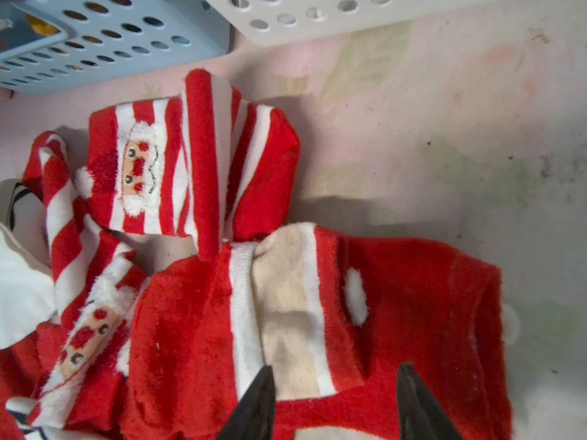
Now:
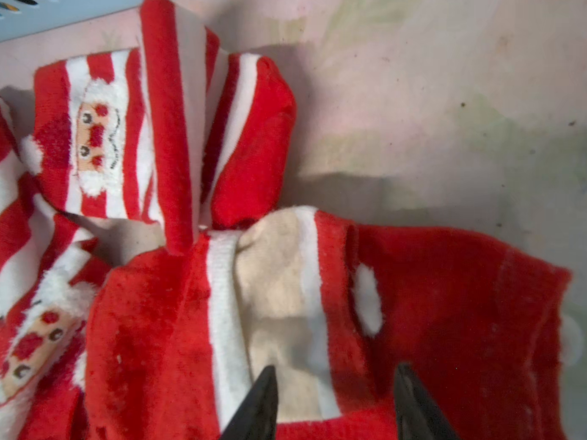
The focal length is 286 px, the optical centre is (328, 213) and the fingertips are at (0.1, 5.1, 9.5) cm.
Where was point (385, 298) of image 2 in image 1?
[369, 294]
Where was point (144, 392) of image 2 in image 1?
[174, 377]
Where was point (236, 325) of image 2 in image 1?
[252, 316]
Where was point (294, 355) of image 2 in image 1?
[297, 341]
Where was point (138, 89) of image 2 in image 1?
[178, 132]
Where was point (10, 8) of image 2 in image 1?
[76, 68]
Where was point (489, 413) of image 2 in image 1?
[448, 381]
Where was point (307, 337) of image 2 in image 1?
[308, 326]
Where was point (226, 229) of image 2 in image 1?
[244, 241]
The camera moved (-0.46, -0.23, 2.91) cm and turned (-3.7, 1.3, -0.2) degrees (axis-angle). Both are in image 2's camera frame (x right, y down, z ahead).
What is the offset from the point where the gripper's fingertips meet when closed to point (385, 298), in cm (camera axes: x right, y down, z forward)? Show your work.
In image 1: (369, 294)
Lens distortion: small
Corrected for the turn = (369, 294) rotated by (3.7, -1.3, 0.2) degrees = (362, 274)
Parallax in y = 274 - 298 = -24 px
Pixels from centre = 274 - 213 = 61 px
Depth = (focal length * move down - pixels from centre * move ahead) / parallax = (286 * (-0.23) - 61 * 2.91) / (-24) = (-65.78 - 177.51) / (-24) = -243.29 / (-24) = 10.1 cm
Right of the camera ~ 2.0 cm
Down from the camera ~ 2.8 cm
From the fingertips = (right, down, depth) - fingertips = (2.0, 2.8, 10.1) - (0.1, 5.1, 9.5) = (1.9, -2.3, 0.6) cm
Between the fingers? no
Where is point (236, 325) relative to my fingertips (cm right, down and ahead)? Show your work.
In image 1: (252, 316)
Lens distortion: small
Corrected for the turn = (252, 316) rotated by (3.7, -1.3, 0.2) degrees = (246, 296)
Parallax in y = 296 - 325 = -29 px
Pixels from centre = 296 - 213 = 83 px
Depth = (focal length * move down - pixels from centre * move ahead) / parallax = (286 * (-0.23) - 83 * 2.91) / (-29) = (-65.78 - 241.53) / (-29) = -307.31 / (-29) = 10.6 cm
Right of the camera ~ -3.4 cm
Down from the camera ~ 3.9 cm
From the fingertips = (right, down, depth) - fingertips = (-3.4, 3.9, 10.6) - (0.1, 5.1, 9.5) = (-3.5, -1.2, 1.1) cm
Between the fingers? maybe
